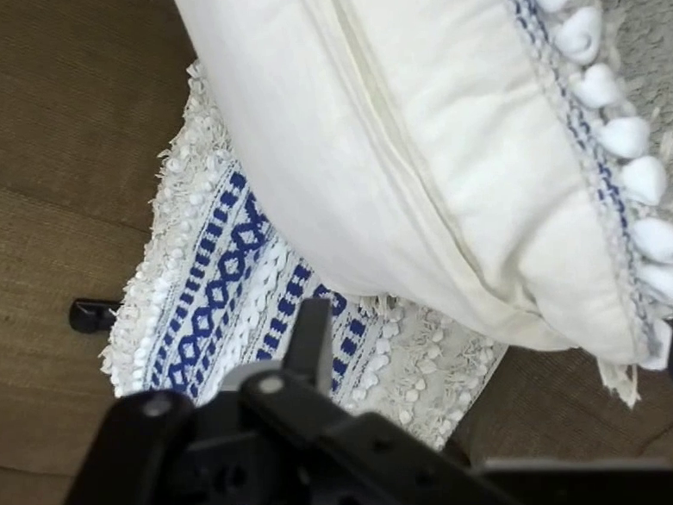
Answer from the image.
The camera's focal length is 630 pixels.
Measured from the camera, the cream pillow at x=408, y=128 is 9.5 in away.
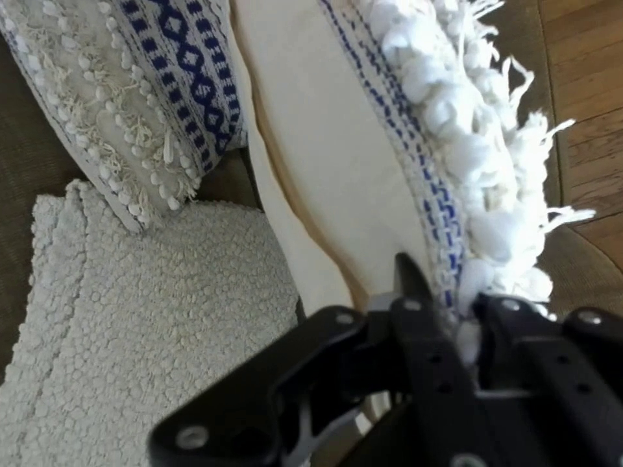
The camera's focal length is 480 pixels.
Measured from the camera, the spot at pixel x=620, y=170 is 46.8 in away.
